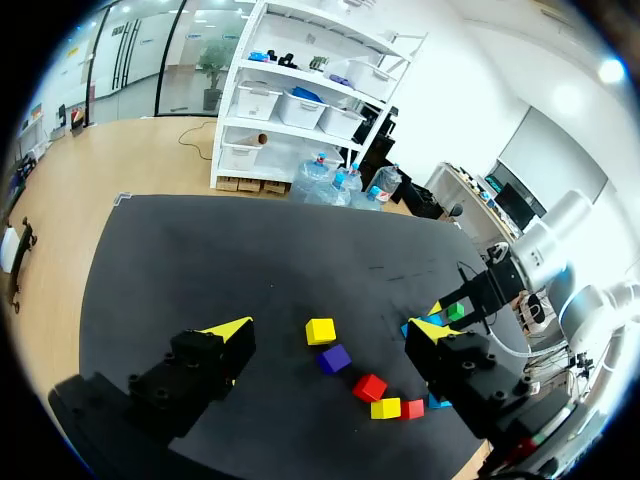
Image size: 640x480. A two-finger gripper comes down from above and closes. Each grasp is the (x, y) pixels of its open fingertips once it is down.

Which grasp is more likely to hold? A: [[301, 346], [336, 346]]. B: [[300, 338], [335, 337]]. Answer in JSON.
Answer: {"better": "B", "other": "blocked"}

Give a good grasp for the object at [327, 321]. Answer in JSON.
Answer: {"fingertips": [[291, 329], [341, 333]]}

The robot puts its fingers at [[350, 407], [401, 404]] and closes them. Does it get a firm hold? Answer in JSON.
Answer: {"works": false, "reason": "blocked"}

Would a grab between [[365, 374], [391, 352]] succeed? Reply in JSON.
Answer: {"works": false, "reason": "finger_hits_object"}

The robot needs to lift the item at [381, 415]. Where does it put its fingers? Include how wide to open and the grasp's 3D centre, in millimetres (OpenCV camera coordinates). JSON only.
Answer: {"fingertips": [[372, 371], [377, 426]], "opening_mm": 90, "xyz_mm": [64, 219, 235]}

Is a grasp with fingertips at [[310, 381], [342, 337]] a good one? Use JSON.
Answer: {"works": false, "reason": "blocked"}

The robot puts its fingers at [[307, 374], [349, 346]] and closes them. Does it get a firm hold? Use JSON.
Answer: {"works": true}

